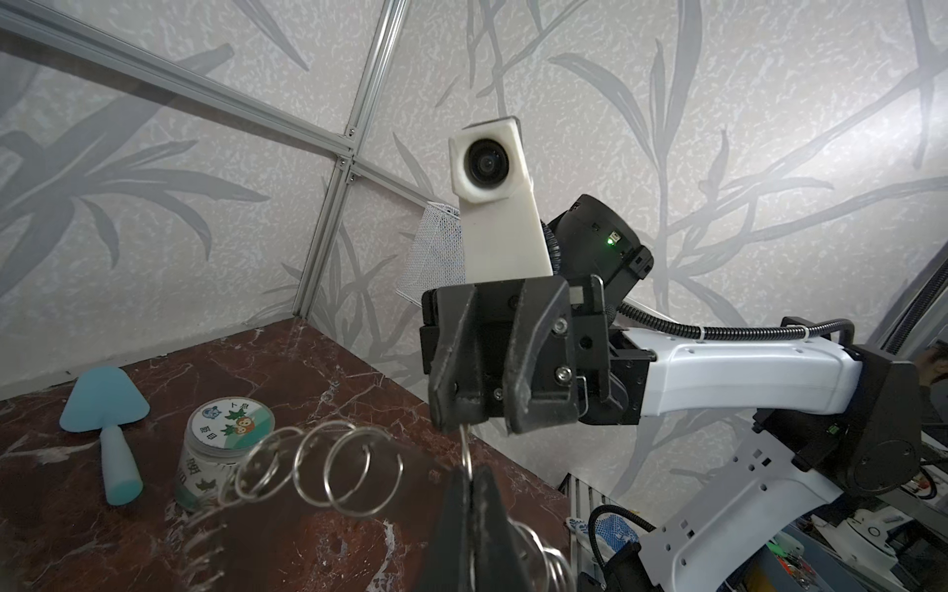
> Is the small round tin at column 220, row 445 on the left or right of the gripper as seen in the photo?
Left.
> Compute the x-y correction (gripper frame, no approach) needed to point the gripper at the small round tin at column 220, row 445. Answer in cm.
Left: 26.4cm, down: 20.4cm.
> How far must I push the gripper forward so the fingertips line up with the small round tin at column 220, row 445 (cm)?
Approx. 19.0cm.
